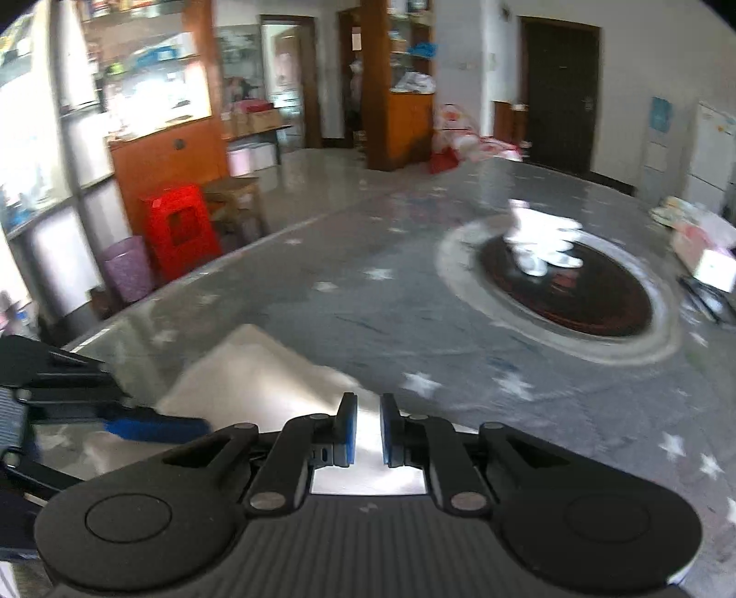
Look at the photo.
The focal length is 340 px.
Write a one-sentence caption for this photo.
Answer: A robot gripper reaches over a star-patterned table with white cloth on it, in a room with wooden cabinets.
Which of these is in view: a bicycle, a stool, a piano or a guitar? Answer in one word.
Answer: Stool
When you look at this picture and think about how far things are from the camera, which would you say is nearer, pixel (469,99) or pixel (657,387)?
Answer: Pixel (657,387).
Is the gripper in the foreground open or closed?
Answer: Slightly open
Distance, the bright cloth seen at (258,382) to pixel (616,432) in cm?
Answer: 22.6 cm.
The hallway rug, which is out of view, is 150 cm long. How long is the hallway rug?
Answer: The hallway rug is 150 cm long.
